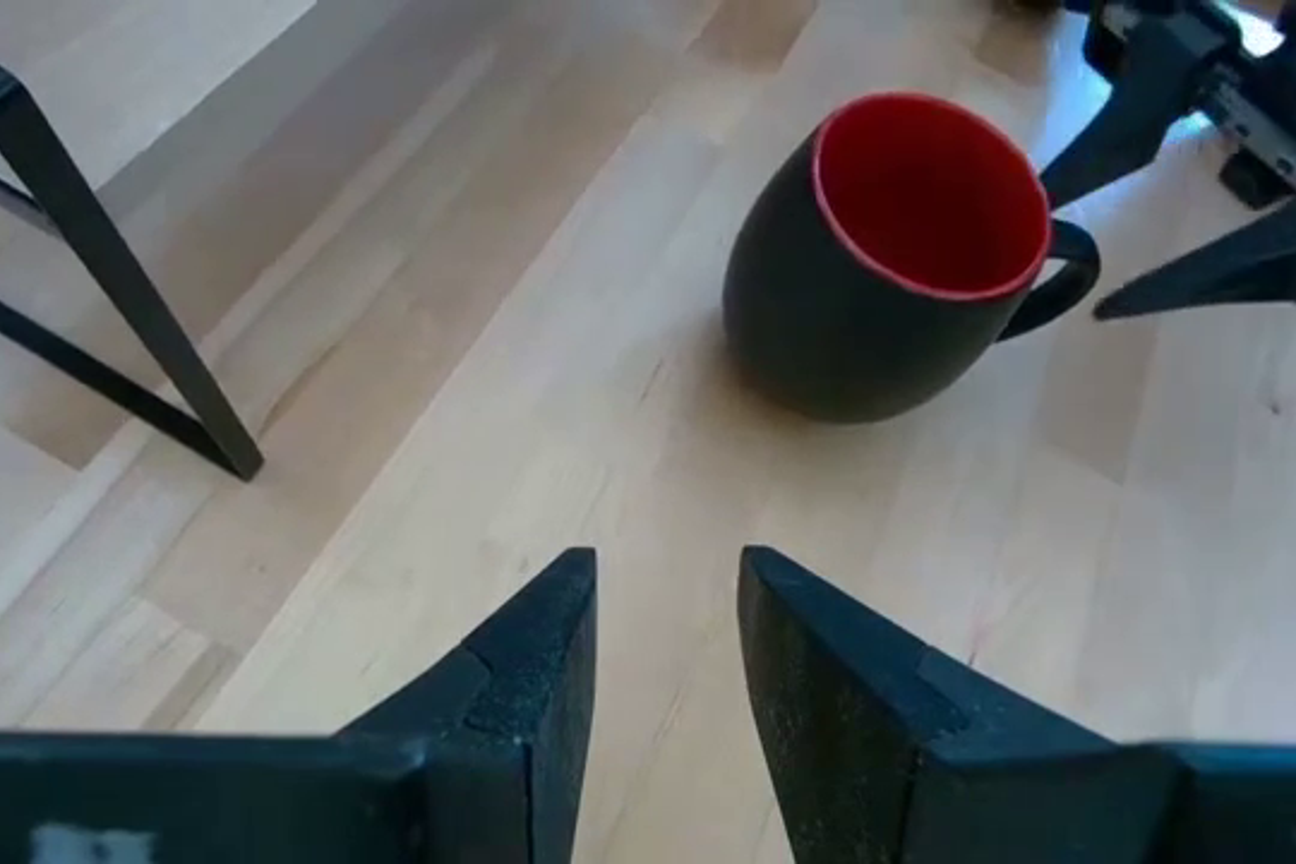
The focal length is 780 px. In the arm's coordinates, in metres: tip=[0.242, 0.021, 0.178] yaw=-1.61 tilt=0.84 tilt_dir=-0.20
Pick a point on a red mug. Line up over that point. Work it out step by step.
Red mug: pixel (910, 253)
Where the gripper would land: (531, 735)
Offset right in the image ≈ 0.140 m
Offset up in the image ≈ 0.179 m
Image right, in the arm's axes = (cos(yaw), sin(yaw)) = (cos(-1.61), sin(-1.61)) = (-0.039, -0.999)
Image up, in the arm's axes = (-sin(yaw), cos(yaw)) = (0.999, -0.039)
Move = offset right × image right + offset up × image up = 0.140 × (-0.039, -0.999) + 0.179 × (0.999, -0.039) = (0.173, -0.147) m
New position = tip + move = (0.242, 0.021) + (0.173, -0.147) = (0.415, -0.126) m
Length of the move = √(0.173² + (-0.147)²) = 0.227 m
Lined up before moving (within 0.02 m)? 0.227 ≥ 0.02, so no
